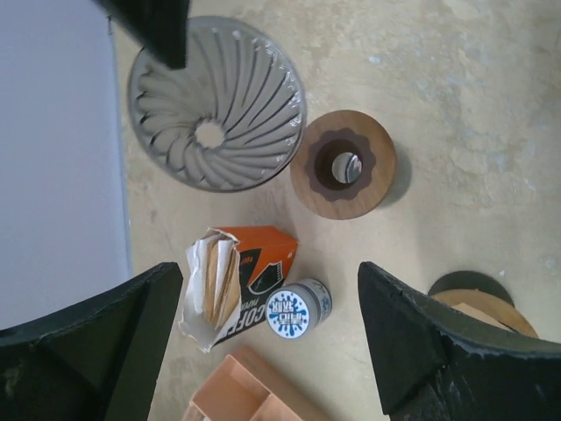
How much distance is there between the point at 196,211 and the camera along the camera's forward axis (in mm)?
577

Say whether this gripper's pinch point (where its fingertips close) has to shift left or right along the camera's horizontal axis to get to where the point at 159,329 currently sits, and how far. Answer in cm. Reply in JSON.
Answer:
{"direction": "left", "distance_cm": 3.7}

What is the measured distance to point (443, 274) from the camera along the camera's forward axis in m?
0.40

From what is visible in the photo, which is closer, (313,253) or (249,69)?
(249,69)

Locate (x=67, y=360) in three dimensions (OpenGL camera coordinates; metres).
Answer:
(-0.046, -0.031, -0.071)

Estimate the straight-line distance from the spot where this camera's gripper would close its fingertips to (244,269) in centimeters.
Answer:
25.3

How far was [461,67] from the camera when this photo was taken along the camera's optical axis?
38.9 centimetres

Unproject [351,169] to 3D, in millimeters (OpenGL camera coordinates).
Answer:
(65, 43, -338)

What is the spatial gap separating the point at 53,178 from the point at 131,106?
19.59 inches

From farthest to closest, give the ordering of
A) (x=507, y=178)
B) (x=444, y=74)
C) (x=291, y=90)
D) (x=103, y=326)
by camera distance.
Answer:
(x=444, y=74), (x=507, y=178), (x=291, y=90), (x=103, y=326)

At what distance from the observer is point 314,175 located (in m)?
0.32

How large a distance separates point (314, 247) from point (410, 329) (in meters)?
0.39

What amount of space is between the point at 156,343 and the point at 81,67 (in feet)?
2.33

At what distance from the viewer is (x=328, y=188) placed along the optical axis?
31.5 centimetres

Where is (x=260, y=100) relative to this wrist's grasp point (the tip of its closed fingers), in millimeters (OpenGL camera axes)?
(-9, 103, -89)

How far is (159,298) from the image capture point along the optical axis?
0.404ft

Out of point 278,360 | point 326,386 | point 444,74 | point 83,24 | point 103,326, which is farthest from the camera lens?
point 83,24

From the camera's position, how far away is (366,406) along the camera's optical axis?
1.454 feet

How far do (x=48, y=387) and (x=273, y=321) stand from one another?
14.83 inches

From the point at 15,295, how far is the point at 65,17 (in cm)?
50.4

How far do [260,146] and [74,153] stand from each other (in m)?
0.53

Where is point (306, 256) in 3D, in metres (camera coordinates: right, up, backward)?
(0.030, -0.061, -0.483)

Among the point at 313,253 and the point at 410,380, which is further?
the point at 313,253

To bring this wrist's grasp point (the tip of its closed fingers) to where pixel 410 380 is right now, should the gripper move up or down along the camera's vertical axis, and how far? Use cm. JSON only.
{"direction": "down", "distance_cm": 1.8}

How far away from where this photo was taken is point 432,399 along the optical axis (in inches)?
2.93

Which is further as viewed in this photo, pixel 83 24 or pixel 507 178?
pixel 83 24

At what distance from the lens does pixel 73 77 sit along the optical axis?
63.0 centimetres
